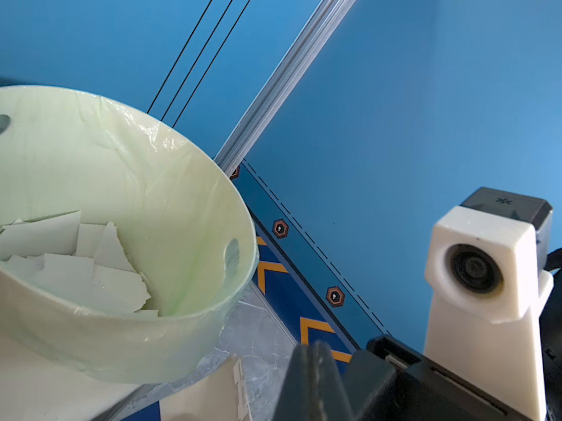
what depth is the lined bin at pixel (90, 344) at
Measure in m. I'd say 0.232 meters.
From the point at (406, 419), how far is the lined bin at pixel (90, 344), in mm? About 188 millimeters.
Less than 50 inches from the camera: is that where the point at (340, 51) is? yes
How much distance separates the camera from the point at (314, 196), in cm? That's 78.8 centimeters.
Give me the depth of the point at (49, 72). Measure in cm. Depth: 46.1 centimeters.
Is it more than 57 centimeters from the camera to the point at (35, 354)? no
